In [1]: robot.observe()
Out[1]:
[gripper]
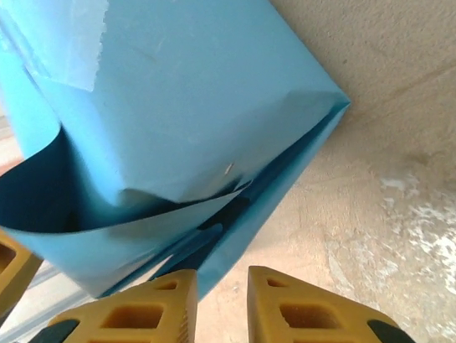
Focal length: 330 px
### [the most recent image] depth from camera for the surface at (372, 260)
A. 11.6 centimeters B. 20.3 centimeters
A

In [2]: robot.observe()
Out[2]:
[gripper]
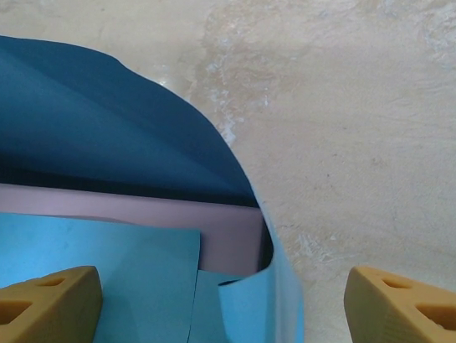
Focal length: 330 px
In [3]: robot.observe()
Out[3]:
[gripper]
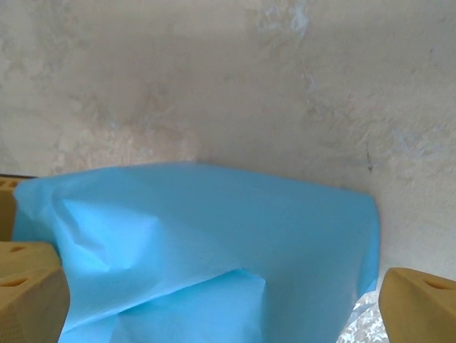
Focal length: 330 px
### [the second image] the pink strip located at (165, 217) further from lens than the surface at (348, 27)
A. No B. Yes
A

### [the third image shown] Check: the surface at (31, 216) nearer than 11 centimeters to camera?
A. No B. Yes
A

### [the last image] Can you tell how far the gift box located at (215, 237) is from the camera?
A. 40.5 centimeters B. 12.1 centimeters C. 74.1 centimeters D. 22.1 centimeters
B

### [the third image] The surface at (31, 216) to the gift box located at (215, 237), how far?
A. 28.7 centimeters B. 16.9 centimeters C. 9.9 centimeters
C

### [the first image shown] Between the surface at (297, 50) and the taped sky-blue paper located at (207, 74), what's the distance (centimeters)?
2.9 centimeters

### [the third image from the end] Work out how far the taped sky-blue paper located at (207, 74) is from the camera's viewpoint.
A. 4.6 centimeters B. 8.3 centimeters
B

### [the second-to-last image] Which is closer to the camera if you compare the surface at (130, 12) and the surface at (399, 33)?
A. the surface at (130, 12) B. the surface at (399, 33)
B

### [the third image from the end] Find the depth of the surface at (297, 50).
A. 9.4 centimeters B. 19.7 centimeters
A

